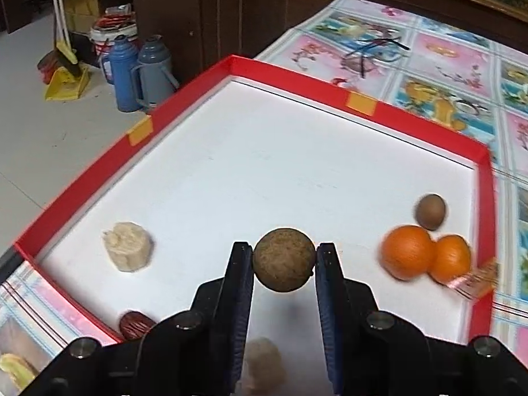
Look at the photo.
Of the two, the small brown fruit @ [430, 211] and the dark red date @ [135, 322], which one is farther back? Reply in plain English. For the small brown fruit @ [430, 211] versus the dark red date @ [135, 322], the deeper object is the small brown fruit.
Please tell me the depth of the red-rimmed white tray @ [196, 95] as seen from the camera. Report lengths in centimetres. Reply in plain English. The distance between the lens and the red-rimmed white tray @ [196, 95] is 29.8 cm.
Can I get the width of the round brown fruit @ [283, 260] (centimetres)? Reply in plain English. A grasp on the round brown fruit @ [283, 260] requires a jaw opening of about 2.0 cm.
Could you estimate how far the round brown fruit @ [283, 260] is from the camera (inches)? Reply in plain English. The depth of the round brown fruit @ [283, 260] is 4.3 in.
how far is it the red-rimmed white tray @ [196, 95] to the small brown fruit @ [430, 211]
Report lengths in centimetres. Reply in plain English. As the crow flies, the red-rimmed white tray @ [196, 95] to the small brown fruit @ [430, 211] is 21.0 cm.
